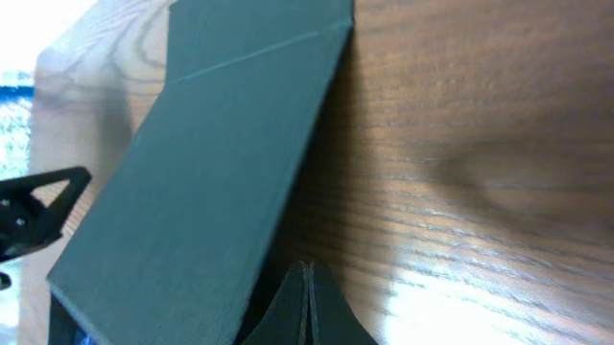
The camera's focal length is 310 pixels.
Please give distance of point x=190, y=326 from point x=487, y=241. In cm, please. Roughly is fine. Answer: distance from point x=190, y=326 to point x=487, y=241 is roughly 11 cm
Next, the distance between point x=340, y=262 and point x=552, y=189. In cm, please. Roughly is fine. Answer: The real-world distance between point x=340, y=262 and point x=552, y=189 is approximately 9 cm.
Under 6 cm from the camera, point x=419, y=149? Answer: Nope
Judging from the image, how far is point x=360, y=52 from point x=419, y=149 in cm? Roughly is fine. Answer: The 3D distance between point x=360, y=52 and point x=419, y=149 comes to 6 cm.
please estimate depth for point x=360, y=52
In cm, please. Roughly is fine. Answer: Point x=360, y=52 is at a depth of 15 cm.
